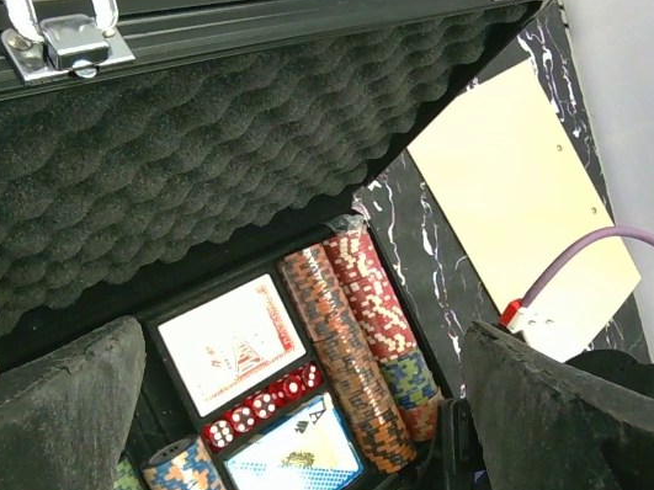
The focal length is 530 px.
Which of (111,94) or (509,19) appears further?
(509,19)

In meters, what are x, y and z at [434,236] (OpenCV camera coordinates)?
(0.104, -0.007, 0.525)

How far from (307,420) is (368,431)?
0.048m

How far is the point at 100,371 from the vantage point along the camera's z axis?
0.114 meters

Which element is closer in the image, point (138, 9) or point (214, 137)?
point (138, 9)

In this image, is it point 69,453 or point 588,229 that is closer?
point 69,453

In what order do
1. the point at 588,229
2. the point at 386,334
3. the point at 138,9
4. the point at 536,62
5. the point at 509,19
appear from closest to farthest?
the point at 138,9 → the point at 509,19 → the point at 386,334 → the point at 588,229 → the point at 536,62

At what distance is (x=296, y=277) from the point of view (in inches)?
15.17

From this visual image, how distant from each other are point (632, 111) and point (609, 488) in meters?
0.798

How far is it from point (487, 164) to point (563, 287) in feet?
0.539

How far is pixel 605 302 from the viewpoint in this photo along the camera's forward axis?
0.634 metres

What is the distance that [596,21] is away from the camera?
782mm

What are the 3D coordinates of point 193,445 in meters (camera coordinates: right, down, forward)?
(-0.080, 0.120, 0.311)

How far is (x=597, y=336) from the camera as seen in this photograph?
0.631 meters

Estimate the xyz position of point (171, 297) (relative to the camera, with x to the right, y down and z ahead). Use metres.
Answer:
(-0.099, 0.034, 0.337)

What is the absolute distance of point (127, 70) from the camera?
14.0 centimetres

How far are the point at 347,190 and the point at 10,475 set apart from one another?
1.189ft

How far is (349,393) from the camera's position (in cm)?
38.6

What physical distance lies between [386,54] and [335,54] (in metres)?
0.034

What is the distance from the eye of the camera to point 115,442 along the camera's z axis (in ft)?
0.401

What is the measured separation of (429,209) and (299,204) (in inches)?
7.29

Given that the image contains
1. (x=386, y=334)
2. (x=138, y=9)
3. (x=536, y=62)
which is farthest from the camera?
(x=536, y=62)

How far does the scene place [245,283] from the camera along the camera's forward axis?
375mm
